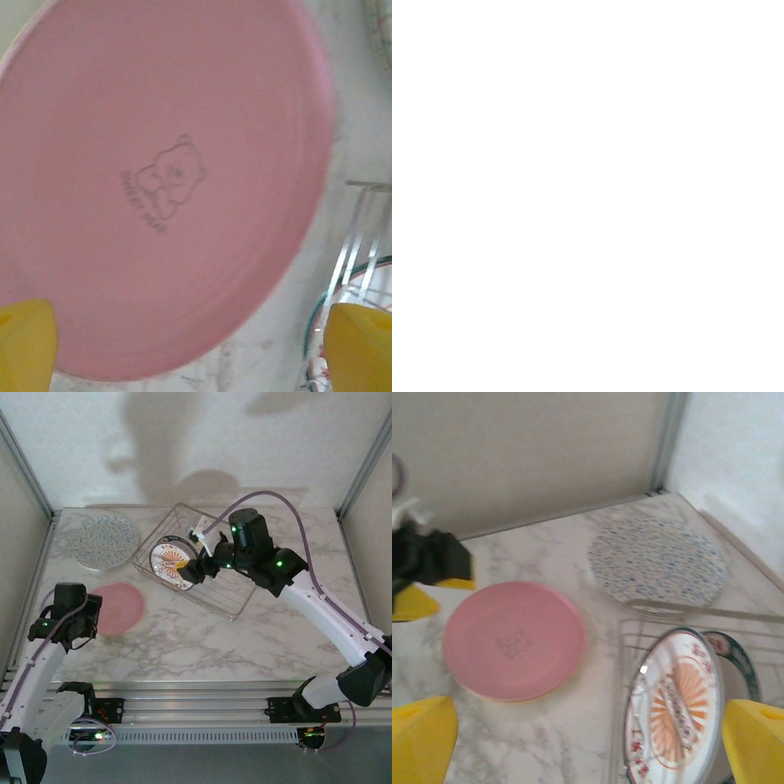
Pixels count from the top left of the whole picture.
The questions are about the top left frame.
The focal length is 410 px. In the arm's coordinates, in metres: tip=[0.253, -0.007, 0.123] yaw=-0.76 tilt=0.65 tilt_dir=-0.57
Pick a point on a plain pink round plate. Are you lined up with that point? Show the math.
Plain pink round plate: at (148, 157)
Spot straight below the gripper: (56, 198)
Gap right in the picture ~ 0.046 m
Gap up in the picture ~ 0.008 m
Picture right, in the arm's axes = (cos(yaw), sin(yaw)) = (cos(-0.76), sin(-0.76)) = (0.725, -0.689)
Picture up, in the arm's axes = (-sin(yaw), cos(yaw)) = (0.689, 0.725)
Move = gap right * picture right + gap up * picture up = 0.046 * (0.725, -0.689) + 0.008 * (0.689, 0.725) = (0.039, -0.026) m
Goal = tip + move = (0.253, -0.007) + (0.039, -0.026) = (0.292, -0.033) m
Distance to move = sqrt(0.039**2 + (-0.026)**2) = 0.047 m
Lined up (within 0.02 m)? 0.047 >= 0.02, so no
